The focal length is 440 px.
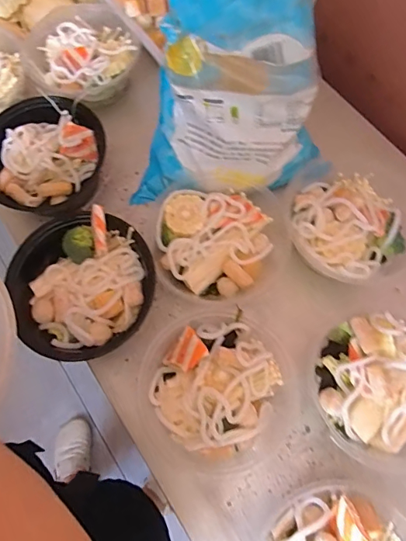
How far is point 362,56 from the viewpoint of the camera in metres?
0.671

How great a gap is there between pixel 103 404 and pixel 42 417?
7.59 inches

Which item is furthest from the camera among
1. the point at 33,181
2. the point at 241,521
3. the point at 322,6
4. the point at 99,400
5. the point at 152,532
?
the point at 99,400

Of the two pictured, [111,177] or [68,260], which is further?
[111,177]

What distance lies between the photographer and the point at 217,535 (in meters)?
0.501

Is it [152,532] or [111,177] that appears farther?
[152,532]

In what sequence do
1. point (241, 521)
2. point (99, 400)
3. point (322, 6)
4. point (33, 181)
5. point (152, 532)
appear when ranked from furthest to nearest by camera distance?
point (99, 400) > point (152, 532) > point (322, 6) > point (33, 181) > point (241, 521)

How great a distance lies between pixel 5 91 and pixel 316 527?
2.122ft

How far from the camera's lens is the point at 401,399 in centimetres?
47.6

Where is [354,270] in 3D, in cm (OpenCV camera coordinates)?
(17.4, -0.2, 51.5)

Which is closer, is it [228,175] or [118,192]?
[228,175]

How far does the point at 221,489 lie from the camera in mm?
504

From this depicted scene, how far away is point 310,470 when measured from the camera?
0.508 metres

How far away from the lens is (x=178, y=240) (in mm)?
513

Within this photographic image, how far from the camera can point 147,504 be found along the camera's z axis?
0.726 meters

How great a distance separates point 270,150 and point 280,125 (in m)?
0.034

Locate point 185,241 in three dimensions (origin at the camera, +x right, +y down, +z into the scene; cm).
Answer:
(-2.0, -3.6, 51.1)

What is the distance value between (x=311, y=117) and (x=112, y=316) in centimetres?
52.0

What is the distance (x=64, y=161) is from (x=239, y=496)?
44.9 cm

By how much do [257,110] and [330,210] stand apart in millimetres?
151

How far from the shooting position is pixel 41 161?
53.0cm

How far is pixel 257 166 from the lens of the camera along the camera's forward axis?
521 millimetres

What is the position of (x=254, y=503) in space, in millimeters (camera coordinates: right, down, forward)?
(54, 246, 498)
